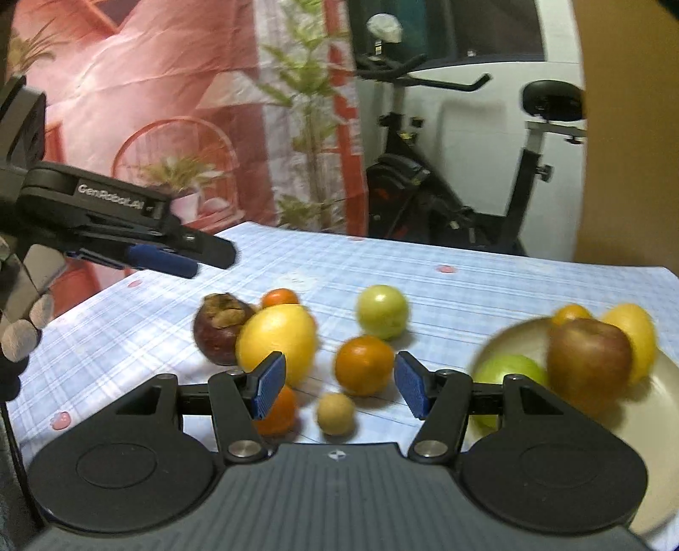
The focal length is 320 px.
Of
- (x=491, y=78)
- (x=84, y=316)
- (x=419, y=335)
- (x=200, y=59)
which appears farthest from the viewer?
(x=491, y=78)

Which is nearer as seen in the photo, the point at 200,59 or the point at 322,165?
the point at 200,59

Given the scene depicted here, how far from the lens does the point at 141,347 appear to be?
0.274 metres

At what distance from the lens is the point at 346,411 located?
17.3 cm

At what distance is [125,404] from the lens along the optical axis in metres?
0.065

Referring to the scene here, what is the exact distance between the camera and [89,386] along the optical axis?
21.8 centimetres

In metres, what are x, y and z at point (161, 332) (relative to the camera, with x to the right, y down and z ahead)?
(-0.187, 0.054, 0.298)

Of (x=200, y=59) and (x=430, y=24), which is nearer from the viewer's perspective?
(x=200, y=59)

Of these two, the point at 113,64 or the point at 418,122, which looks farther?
the point at 418,122

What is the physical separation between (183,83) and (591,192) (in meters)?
1.017

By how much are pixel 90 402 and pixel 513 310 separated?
1.326 ft

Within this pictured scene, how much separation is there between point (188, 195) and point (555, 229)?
4.037ft

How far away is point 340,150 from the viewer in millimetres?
1071

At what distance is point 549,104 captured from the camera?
558 mm

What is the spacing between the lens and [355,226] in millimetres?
1213

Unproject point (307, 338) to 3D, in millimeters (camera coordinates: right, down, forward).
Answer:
(-20, 38, 211)

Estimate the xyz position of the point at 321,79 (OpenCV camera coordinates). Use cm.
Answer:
(-5.5, -69.7, 93.4)

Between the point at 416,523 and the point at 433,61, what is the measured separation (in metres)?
1.640

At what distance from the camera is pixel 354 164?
3.682ft

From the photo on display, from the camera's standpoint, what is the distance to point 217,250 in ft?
0.553

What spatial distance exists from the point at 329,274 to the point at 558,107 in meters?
0.715

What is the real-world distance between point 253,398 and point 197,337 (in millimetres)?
157

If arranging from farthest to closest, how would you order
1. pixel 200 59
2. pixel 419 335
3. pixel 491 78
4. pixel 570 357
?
pixel 491 78 → pixel 200 59 → pixel 419 335 → pixel 570 357
